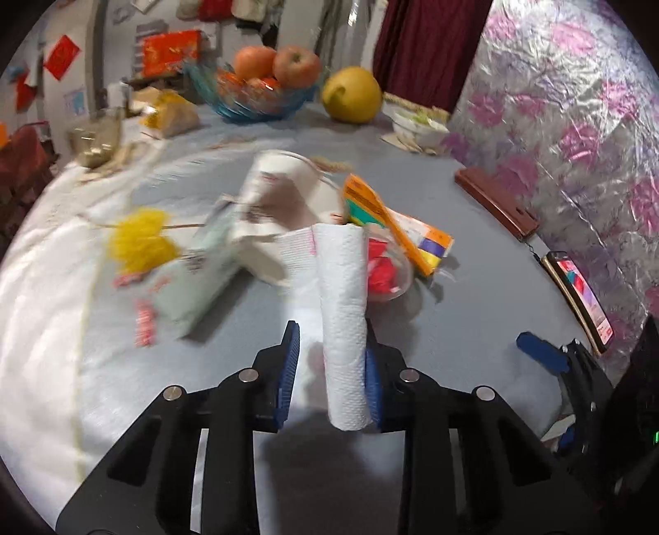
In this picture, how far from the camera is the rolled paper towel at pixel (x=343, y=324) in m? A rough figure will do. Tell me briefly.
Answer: Approximately 0.10 m.
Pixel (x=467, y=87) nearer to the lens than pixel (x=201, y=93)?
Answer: No
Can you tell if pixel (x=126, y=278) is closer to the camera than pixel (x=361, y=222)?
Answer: Yes
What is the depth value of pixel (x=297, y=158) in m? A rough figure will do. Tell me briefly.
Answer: Somewhere near 0.17 m.
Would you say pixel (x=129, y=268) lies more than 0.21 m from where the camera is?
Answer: No
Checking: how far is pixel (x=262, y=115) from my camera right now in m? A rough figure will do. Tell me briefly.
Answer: Pixel (x=262, y=115) sits about 0.38 m away.
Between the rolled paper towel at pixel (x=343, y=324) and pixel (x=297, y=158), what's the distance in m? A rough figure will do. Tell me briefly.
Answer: Best guess: 0.13 m.
